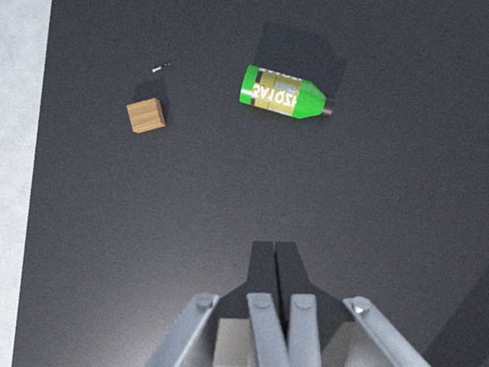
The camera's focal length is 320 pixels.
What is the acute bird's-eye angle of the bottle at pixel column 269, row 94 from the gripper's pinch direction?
15 deg.

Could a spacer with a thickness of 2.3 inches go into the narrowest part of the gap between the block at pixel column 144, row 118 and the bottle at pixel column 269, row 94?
Yes.

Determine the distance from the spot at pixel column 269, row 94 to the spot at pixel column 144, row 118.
7.4 inches.

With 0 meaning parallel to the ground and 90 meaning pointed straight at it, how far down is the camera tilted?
87 deg.

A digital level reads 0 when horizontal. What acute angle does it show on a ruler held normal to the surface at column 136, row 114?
90 deg.

